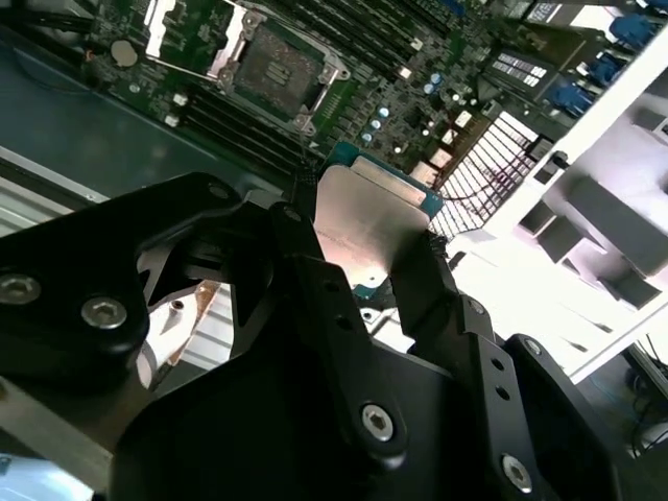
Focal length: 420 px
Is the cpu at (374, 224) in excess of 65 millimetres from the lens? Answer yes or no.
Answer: Yes
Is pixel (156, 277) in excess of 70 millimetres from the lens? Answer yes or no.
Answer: Yes
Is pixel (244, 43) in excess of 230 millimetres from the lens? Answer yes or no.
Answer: Yes
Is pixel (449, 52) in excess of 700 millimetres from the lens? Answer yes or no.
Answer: No
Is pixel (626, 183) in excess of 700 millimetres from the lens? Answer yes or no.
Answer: No
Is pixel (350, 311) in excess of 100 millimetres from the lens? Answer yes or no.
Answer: No
